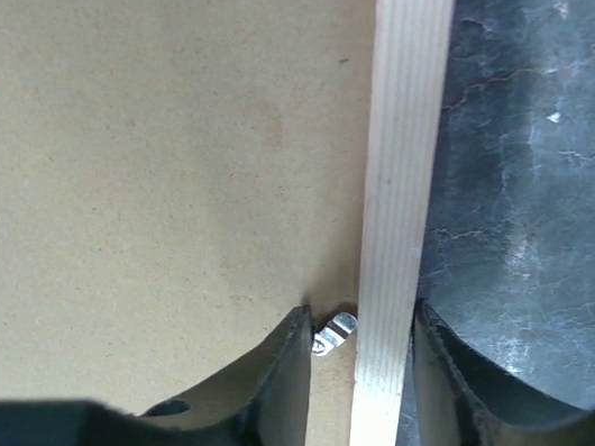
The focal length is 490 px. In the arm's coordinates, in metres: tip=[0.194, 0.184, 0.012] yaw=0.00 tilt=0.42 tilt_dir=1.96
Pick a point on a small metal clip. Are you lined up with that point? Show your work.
Small metal clip: pixel (339, 328)
Where the gripper would land: (362, 314)
Gap right in the picture ≈ -0.007 m
Gap up in the picture ≈ -0.007 m
Picture right, in the arm's axes = (cos(yaw), sin(yaw)) = (cos(0.00), sin(0.00)) = (1.000, 0.000)
Picture up, in the arm's axes = (-sin(yaw), cos(yaw)) = (0.000, 1.000)
Move = gap right × picture right + gap up × picture up = -0.007 × (1.000, 0.000) + (-0.007) × (0.000, 1.000) = (-0.007, -0.007) m
Target = tip + move = (0.194, 0.184) + (-0.007, -0.007) = (0.187, 0.177) m
Length of the move = √((-0.007)² + (-0.007)²) = 0.010 m
Lined up (within 0.02 m)? 0.010 < 0.02, so yes
